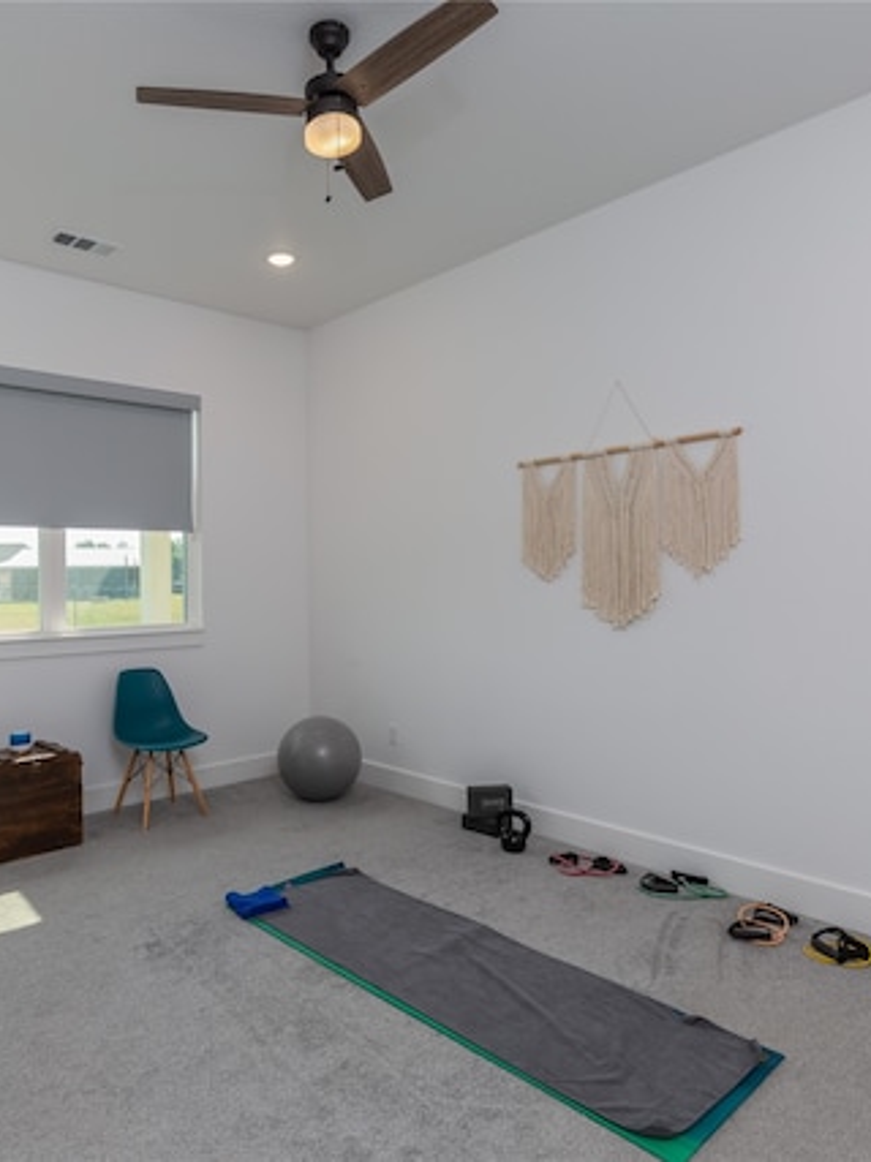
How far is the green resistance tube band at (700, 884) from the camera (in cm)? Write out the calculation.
Edge pixels: (670, 873), (730, 896)
Actual span ~ 26.8 cm
Span in the image = sqrt((730 - 670)**2 + (896 - 873)**2) = 64 px
Focal length ~ 800 px
Distance from the camera = focal length * actual span / span in the image = 800 * 26.8 / 64 = 335.0 cm
